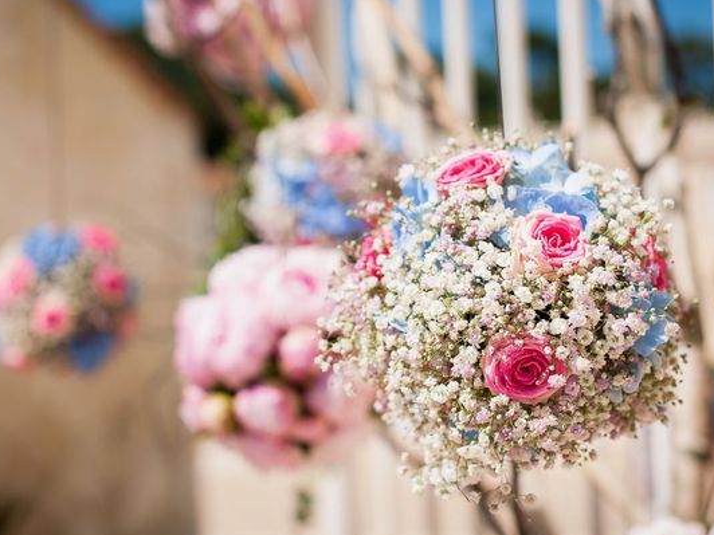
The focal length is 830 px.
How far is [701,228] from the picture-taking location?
2146mm

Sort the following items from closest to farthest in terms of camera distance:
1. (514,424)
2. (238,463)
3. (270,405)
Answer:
(514,424)
(270,405)
(238,463)

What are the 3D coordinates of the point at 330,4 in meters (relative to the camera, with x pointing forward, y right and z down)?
(1.81, -0.06, -0.58)

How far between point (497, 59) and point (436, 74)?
0.63 metres

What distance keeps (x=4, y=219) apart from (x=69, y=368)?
2.32ft

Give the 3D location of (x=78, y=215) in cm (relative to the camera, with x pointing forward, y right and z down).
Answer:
(219, -74, -14)

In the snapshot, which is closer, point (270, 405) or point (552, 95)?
point (270, 405)

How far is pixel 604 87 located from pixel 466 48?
13.7 inches

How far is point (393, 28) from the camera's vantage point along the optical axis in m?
1.30

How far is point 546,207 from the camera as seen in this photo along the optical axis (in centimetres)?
60

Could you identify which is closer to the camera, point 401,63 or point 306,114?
point 306,114

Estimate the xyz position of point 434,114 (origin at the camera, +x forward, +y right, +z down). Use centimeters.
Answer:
(124, 12, -23)

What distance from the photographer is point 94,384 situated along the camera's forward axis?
2224mm

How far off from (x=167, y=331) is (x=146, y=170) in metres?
0.47

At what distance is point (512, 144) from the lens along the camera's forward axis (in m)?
0.67

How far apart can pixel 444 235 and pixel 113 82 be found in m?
1.89

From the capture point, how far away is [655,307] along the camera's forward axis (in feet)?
1.94

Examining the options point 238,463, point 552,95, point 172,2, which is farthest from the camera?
point 552,95

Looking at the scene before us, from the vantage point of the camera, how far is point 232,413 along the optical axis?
987 mm

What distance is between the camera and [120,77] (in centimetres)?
229

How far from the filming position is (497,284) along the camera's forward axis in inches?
22.3

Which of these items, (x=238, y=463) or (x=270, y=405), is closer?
(x=270, y=405)

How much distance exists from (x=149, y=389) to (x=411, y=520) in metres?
1.47
